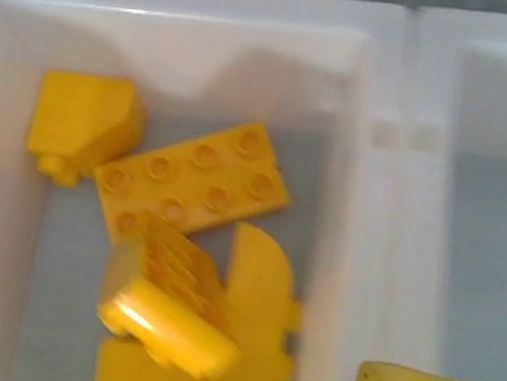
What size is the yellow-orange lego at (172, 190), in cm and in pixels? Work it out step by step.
True span ≈ 6.3 cm
Edge pixels: (104, 209), (277, 163)
Span in pixels = √((277 - 104)² + (209 - 163)²) = 179 px
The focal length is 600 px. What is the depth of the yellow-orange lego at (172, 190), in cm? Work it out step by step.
Depth = focal length × true span / span in pixels = 600 × 6.3 / 179 = 21.1 cm
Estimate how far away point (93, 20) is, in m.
0.163
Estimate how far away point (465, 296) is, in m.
0.199
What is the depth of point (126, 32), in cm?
16.7
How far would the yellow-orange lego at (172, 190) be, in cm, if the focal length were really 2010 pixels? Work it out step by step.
Depth = focal length × true span / span in pixels = 2010 × 6.3 / 179 = 70.7 cm
